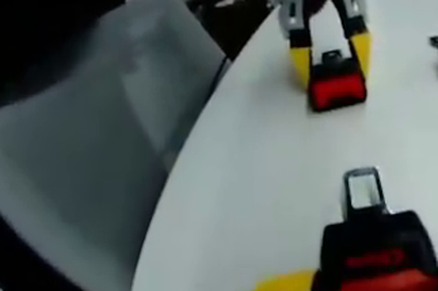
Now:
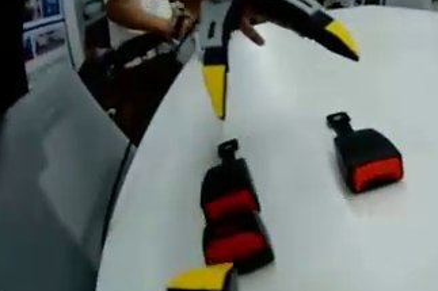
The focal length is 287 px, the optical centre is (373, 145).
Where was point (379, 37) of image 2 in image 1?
out of view
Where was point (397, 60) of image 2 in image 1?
out of view
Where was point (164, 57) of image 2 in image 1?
out of view
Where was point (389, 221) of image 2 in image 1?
out of view
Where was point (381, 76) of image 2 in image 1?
out of view
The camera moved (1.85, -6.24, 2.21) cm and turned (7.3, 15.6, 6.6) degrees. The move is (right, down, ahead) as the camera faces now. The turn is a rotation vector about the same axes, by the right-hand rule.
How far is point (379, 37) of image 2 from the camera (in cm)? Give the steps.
In image 1: out of view, so can't triangulate
Depth ~ 80.1 cm
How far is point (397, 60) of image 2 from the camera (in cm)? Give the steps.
In image 1: out of view, so can't triangulate
Depth ~ 58.1 cm
